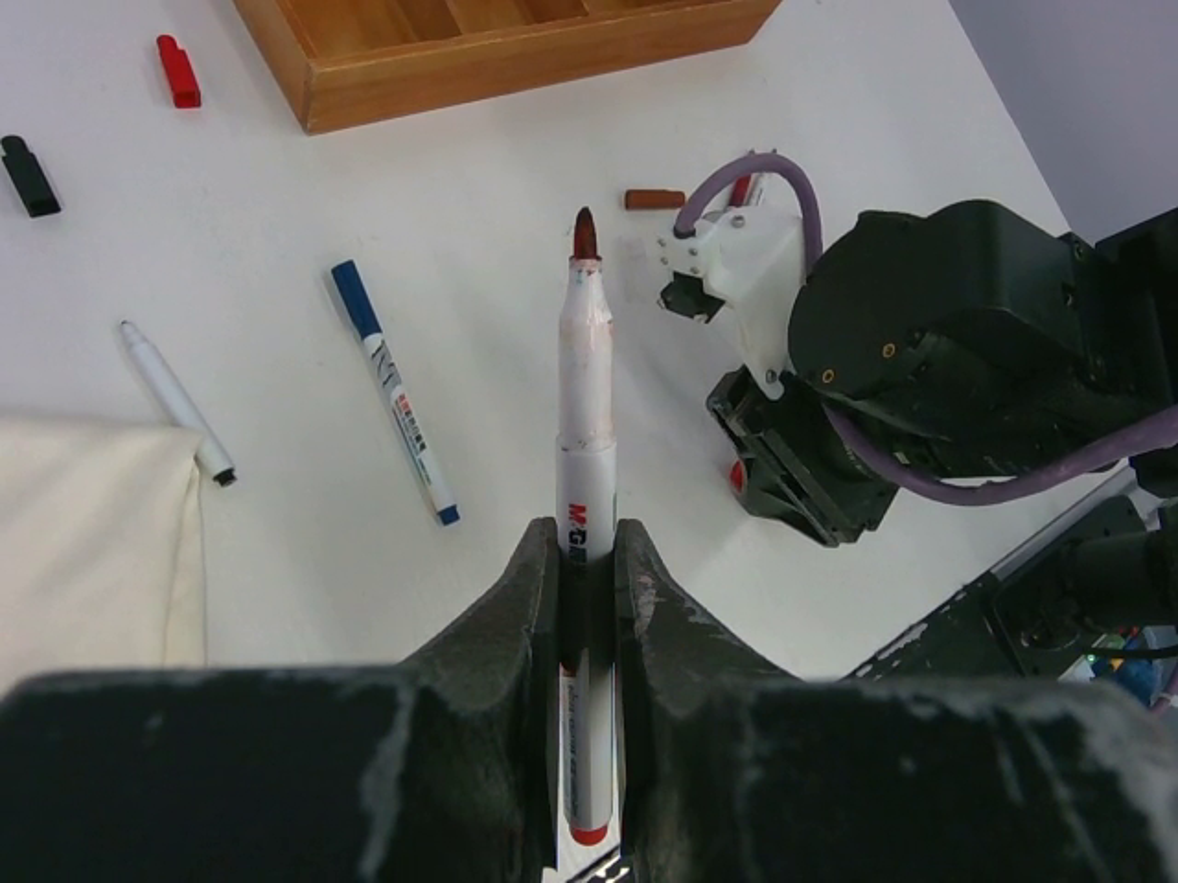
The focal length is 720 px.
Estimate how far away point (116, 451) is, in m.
0.283
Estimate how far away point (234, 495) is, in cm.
31.1
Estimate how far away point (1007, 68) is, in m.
0.713
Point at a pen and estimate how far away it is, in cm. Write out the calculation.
Pixel: (345, 275)
Edge pixels: (341, 264), (451, 523)
Span in pixels = sqrt((451 - 341)^2 + (523 - 264)^2) = 281 px
Real span ≈ 13.7 cm
Distance from the camera = focal length * real span / span in pixels = 720 * 13.7 / 281 = 35.1 cm
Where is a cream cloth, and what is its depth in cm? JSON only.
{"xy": [100, 497], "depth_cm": 27.7}
